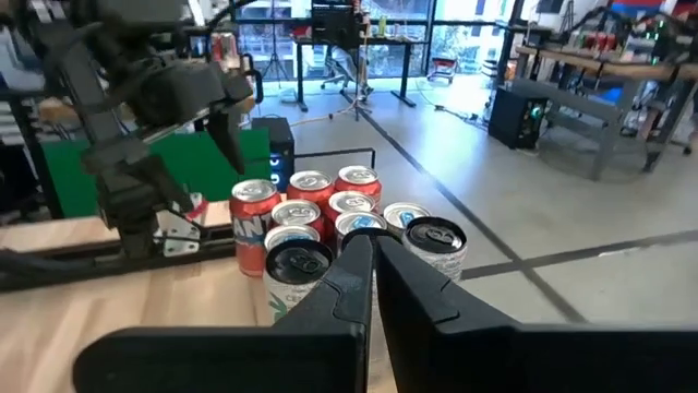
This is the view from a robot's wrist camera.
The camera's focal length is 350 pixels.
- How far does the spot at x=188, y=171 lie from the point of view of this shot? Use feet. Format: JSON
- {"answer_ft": 4.8}
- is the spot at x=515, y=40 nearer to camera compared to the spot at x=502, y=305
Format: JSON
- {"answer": false}
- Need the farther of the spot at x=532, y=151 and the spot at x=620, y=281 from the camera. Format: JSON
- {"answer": "spot at x=532, y=151"}
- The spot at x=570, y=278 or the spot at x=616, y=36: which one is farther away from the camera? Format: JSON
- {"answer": "spot at x=616, y=36"}
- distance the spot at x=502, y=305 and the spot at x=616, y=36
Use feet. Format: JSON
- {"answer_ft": 8.2}
